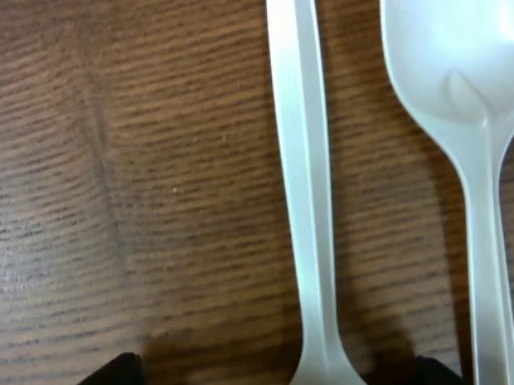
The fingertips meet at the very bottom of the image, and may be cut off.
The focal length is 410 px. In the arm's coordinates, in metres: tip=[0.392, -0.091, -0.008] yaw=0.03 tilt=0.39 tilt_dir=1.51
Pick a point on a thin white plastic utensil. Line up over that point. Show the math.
Thin white plastic utensil: at (470, 48)
Going straight down, the gripper lands at: (275, 368)
Gap right in the picture ≈ 0.040 m
Gap up in the picture ≈ 0.073 m
Picture right, in the arm's axes = (cos(yaw), sin(yaw)) = (cos(0.03), sin(0.03)) = (1.000, 0.030)
Picture up, in the arm's axes = (-sin(yaw), cos(yaw)) = (-0.030, 1.000)
Move = gap right · picture right + gap up · picture up = 0.040 · (1.000, 0.030) + 0.073 · (-0.030, 1.000) = (0.038, 0.074) m
New position = tip + move = (0.392, -0.091) + (0.038, 0.074) = (0.430, -0.017) m
Distance to move = √(0.038² + 0.074²) = 0.083 m
Already lined up (within 0.02 m)? 0.083 ≥ 0.02, so no
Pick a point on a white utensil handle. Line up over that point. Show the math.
White utensil handle: at (498, 381)
Going straight down, the gripper lands at: (275, 368)
Gap right in the picture ≈ 0.054 m
Gap up in the picture ≈ -0.003 m
Picture right, in the arm's axes = (cos(yaw), sin(yaw)) = (cos(0.03), sin(0.03)) = (1.000, 0.030)
Picture up, in the arm's axes = (-sin(yaw), cos(yaw)) = (-0.030, 1.000)
Move = gap right · picture right + gap up · picture up = 0.054 · (1.000, 0.030) + (-0.003) · (-0.030, 1.000) = (0.054, -0.001) m
New position = tip + move = (0.392, -0.091) + (0.054, -0.001) = (0.446, -0.092) m
Distance to move = √(0.054² + (-0.001)²) = 0.054 m
Already lined up (within 0.02 m)? 0.054 ≥ 0.02, so no
